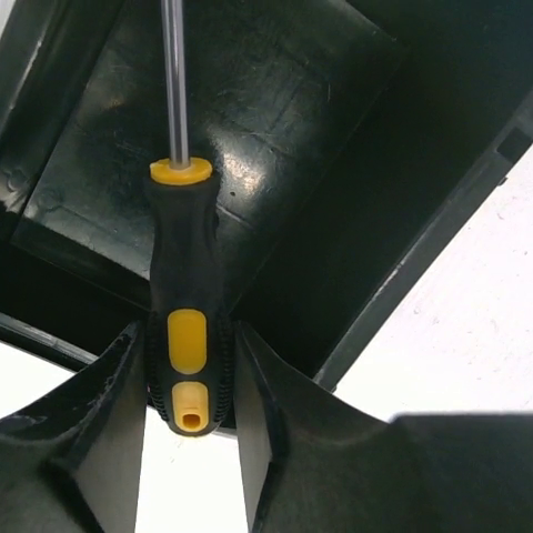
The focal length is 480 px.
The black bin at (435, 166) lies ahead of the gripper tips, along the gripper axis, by 0.9 inches.
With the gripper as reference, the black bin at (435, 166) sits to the right.
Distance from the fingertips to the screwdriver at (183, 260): 1.1 inches.
